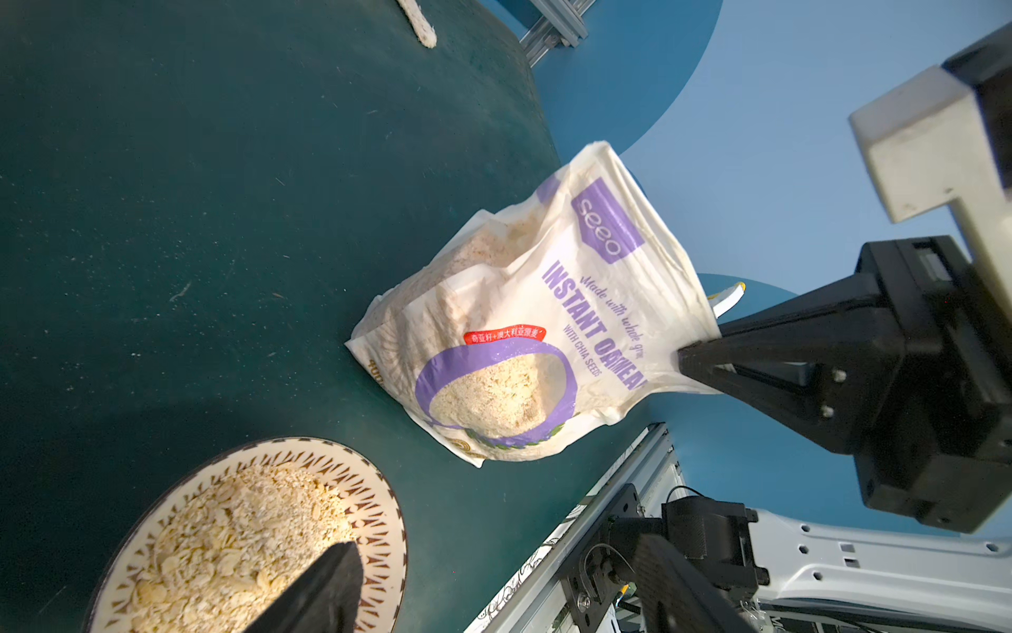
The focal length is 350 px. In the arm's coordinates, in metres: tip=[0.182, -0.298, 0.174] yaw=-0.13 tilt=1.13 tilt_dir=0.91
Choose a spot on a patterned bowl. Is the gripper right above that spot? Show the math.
Patterned bowl: at (342, 469)
Spot straight below the gripper: (317, 529)
Gap right in the picture ≈ 0.005 m
Gap up in the picture ≈ 0.025 m
Picture right, in the arm's axes = (cos(yaw), sin(yaw)) = (cos(-0.13), sin(-0.13)) = (0.992, -0.130)
Picture up, in the arm's axes = (-sin(yaw), cos(yaw)) = (0.130, 0.992)
Move = gap right × picture right + gap up × picture up = 0.005 × (0.992, -0.130) + 0.025 × (0.130, 0.992) = (0.008, 0.024) m
Target = tip + move = (0.182, -0.298) + (0.008, 0.024) = (0.190, -0.274) m
Length of the move = √(0.008² + 0.024²) = 0.025 m
Lined up (within 0.02 m)? 0.025 ≥ 0.02, so no
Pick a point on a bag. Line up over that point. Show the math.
Bag: at (522, 341)
Spot straight below the gripper: (317, 529)
Gap right in the picture ≈ 0.044 m
Gap up in the picture ≈ 0.076 m
Picture right, in the arm's axes = (cos(yaw), sin(yaw)) = (cos(-0.13), sin(-0.13)) = (0.992, -0.130)
Picture up, in the arm's axes = (-sin(yaw), cos(yaw)) = (0.130, 0.992)
Move = gap right × picture right + gap up × picture up = 0.044 × (0.992, -0.130) + 0.076 × (0.130, 0.992) = (0.054, 0.070) m
Target = tip + move = (0.182, -0.298) + (0.054, 0.070) = (0.236, -0.228) m
Length of the move = √(0.054² + 0.070²) = 0.088 m
Lined up already (within 0.02 m)? 0.088 ≥ 0.02, so no
